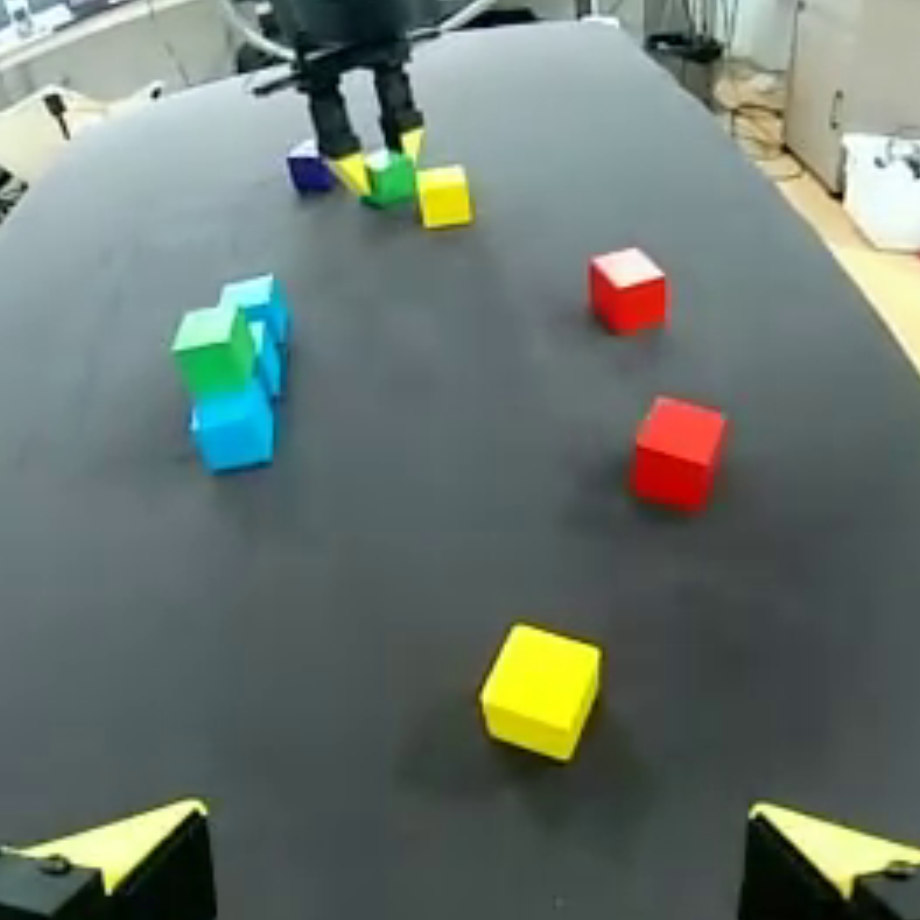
Prompt: If the robot must leave behind whichever item appears nearer the bottom of the photo, which of the blue cube at pixel (236, 428) or the yellow cube at pixel (536, 697) does it take?
1) the blue cube 2) the yellow cube
Response: 1)

Prompt: If the gripper drifted off the red cube at pixel (676, 446) and ended up over the yellow cube at pixel (536, 697), which way did it drift, right or left?
1) right 2) left
Response: 2)

Prompt: To bring the red cube at pixel (676, 446) horizontally closer to the green cube at pixel (211, 348), is moving it leftward in the image the wrong way?
1) no 2) yes
Response: 1)

Prompt: To shift the view from the yellow cube at pixel (536, 697) toward the blue cube at pixel (236, 428), should the camera pan left or right?
1) left 2) right
Response: 1)

